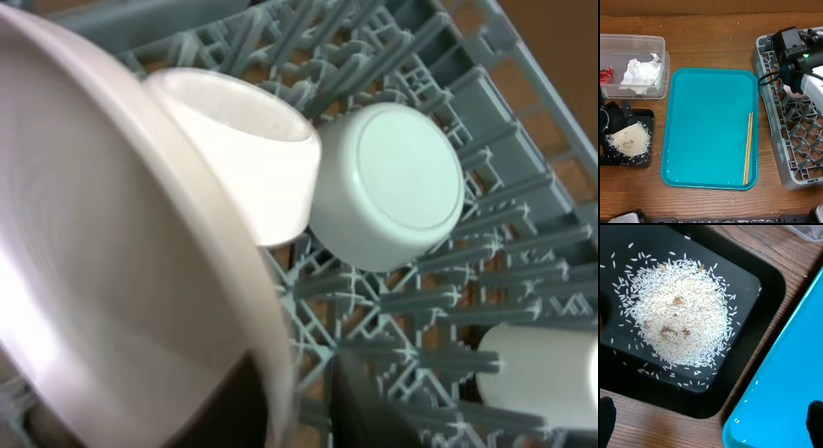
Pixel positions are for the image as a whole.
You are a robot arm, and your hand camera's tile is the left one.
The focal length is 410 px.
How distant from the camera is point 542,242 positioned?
38.1 cm

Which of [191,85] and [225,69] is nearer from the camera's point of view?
[191,85]

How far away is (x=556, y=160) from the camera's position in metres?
0.37

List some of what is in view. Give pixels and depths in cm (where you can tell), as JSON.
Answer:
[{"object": "grey dishwasher rack", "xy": [551, 250]}, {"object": "pale bowl", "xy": [105, 205]}, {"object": "upturned bowl", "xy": [400, 180], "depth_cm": 24.7}, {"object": "white-pink plate", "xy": [40, 250]}]

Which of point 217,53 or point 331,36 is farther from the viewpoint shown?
point 331,36

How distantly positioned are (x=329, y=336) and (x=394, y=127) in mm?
148

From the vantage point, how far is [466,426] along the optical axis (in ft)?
1.03

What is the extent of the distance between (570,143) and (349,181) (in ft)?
0.78

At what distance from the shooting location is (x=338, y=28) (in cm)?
35.6

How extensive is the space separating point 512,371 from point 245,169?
0.802 feet

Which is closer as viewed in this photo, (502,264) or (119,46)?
(119,46)

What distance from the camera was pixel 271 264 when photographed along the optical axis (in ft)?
0.93

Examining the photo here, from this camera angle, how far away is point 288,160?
0.19 meters

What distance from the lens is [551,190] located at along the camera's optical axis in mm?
376

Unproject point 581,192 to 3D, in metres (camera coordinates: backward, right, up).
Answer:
(-0.367, 0.258, 0.029)

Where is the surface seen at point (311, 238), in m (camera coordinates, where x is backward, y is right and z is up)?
(-0.294, 0.009, -0.010)

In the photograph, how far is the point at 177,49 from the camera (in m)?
0.26

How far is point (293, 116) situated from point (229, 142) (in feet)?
0.18
